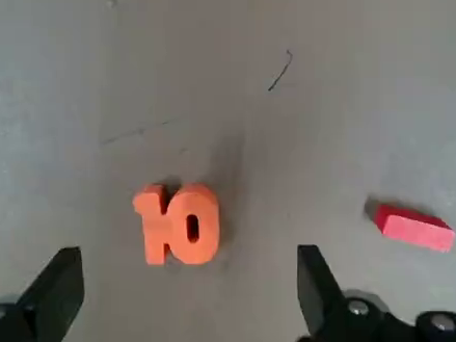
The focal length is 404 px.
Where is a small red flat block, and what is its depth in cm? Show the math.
Position in the image: (415, 229)
Endpoints: (410, 244), (419, 212)
Size in the image = √((419 − 410)² + (244 − 212)²) = 33 px
Real size ≈ 1.6 cm
Depth = focal length × real size ÷ size in the image = 404 × 1.6 ÷ 33 = 19.6 cm
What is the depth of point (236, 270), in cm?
20.4
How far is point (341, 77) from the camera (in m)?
0.18
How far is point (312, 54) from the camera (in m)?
0.18
